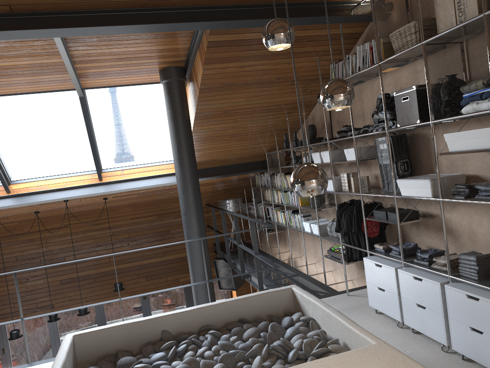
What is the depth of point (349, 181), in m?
4.63
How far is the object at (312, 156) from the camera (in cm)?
547.4
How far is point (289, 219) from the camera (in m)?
6.50
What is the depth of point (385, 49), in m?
3.71
